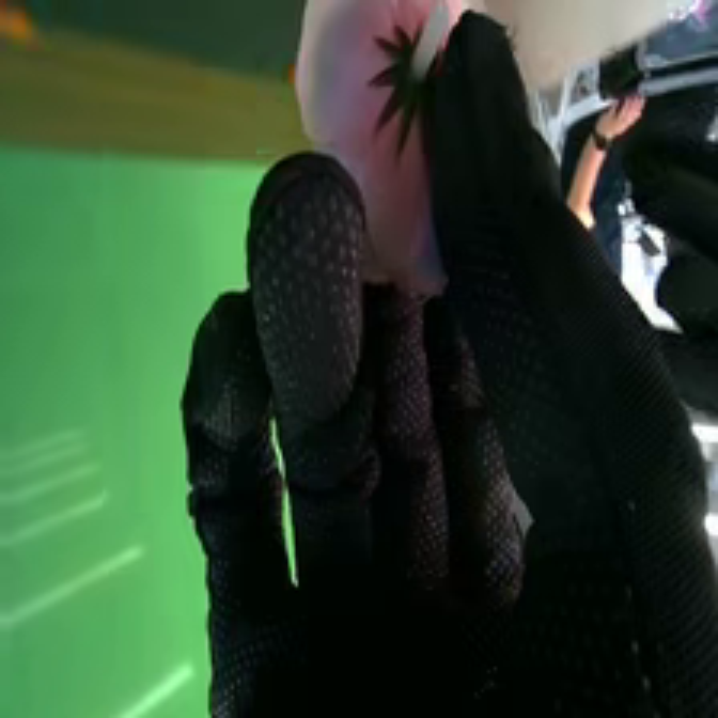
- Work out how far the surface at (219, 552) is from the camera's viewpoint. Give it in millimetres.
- Approx. 95 millimetres.
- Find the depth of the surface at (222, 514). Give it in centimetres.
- Approx. 9.5 centimetres.
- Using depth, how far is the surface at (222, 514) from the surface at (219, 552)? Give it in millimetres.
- Approx. 6 millimetres.
